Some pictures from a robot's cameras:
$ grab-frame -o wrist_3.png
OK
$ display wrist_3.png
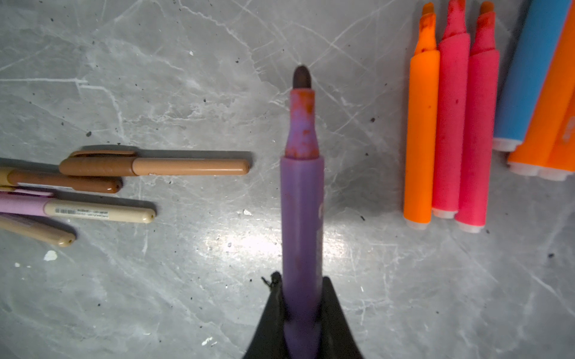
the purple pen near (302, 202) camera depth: 0.063 m
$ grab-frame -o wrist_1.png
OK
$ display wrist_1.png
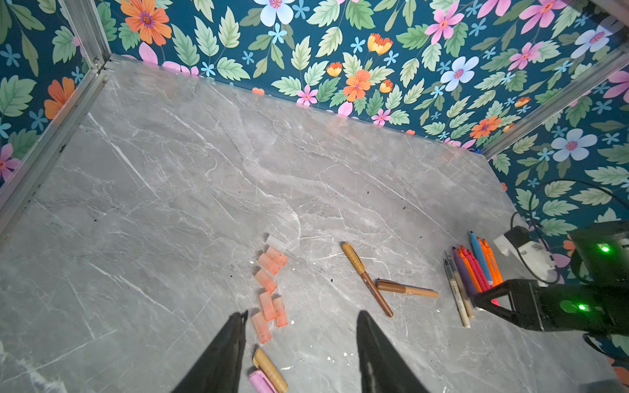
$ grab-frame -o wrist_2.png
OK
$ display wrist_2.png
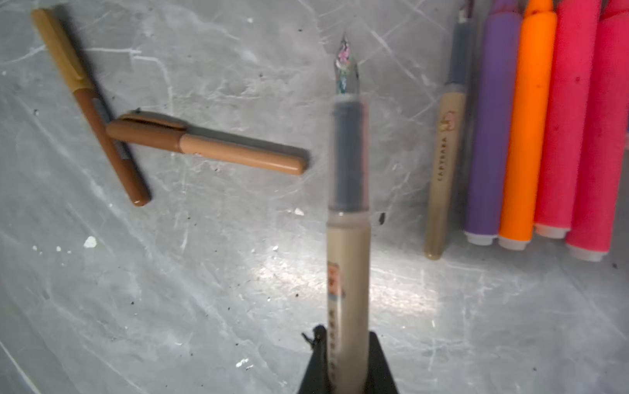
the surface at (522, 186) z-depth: 0.108 m
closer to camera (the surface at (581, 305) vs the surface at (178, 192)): the surface at (581, 305)
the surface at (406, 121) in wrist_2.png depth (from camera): 0.135 m
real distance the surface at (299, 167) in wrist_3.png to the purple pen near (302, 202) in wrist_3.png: 0.010 m
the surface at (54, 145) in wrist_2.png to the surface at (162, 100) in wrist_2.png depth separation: 0.037 m
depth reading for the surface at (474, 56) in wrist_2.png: 0.121 m
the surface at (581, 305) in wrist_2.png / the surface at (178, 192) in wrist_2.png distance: 0.245 m
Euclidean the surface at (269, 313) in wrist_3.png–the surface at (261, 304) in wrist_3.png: 0.105 m
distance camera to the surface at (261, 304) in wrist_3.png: 0.158 m
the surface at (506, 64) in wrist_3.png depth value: 0.118 m
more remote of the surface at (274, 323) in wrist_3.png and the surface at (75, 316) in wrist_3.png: the surface at (75, 316) in wrist_3.png
